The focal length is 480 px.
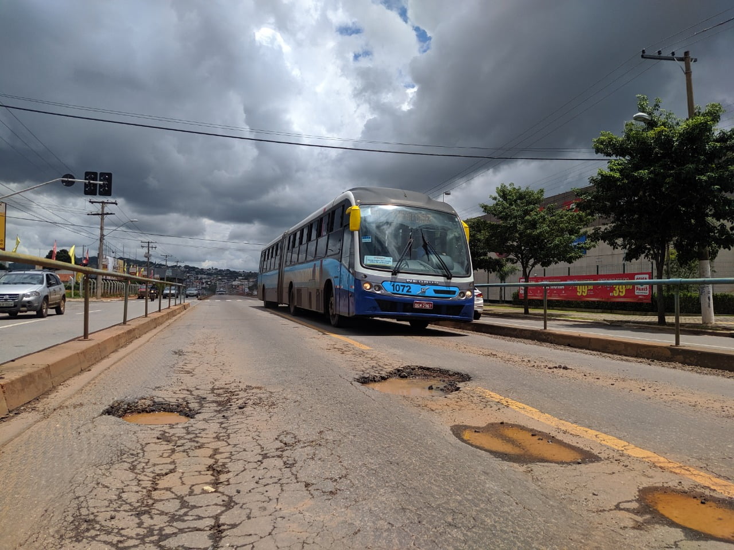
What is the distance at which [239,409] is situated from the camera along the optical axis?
433 cm

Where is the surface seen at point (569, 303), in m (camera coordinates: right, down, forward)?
(12.30, 1.71, 29.42)

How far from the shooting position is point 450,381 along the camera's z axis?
222 inches

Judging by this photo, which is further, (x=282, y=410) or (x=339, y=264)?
(x=339, y=264)

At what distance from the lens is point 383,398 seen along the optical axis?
4750 mm

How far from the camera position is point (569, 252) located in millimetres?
23281

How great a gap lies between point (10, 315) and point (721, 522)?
11.0m

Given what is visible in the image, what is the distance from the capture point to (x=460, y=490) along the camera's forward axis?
2648 mm

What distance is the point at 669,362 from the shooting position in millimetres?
7496

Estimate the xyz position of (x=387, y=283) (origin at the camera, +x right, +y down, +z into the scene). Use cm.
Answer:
(43, 18, 1024)

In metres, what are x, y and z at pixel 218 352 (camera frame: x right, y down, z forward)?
(-2.47, 1.29, 8.02)

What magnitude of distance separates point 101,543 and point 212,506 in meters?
0.51

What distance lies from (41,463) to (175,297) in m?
23.6

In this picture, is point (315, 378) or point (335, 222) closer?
point (315, 378)

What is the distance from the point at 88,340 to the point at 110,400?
3191mm

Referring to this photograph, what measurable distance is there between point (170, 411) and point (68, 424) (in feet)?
2.52

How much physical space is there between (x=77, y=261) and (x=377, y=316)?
7600 cm

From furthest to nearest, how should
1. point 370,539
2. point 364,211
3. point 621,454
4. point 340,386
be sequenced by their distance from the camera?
point 364,211, point 340,386, point 621,454, point 370,539

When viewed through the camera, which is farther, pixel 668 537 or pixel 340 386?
pixel 340 386

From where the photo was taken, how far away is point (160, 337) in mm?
10617

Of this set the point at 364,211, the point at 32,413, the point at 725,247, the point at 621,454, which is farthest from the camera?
the point at 725,247

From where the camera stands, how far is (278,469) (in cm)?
295

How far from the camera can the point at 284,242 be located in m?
20.1
